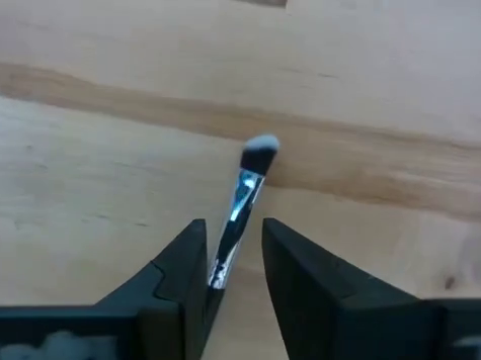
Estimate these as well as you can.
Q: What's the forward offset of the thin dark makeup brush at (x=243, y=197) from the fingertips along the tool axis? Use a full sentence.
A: The forward distance from the fingertips along the approach axis to the thin dark makeup brush at (x=243, y=197) is 0.9cm.
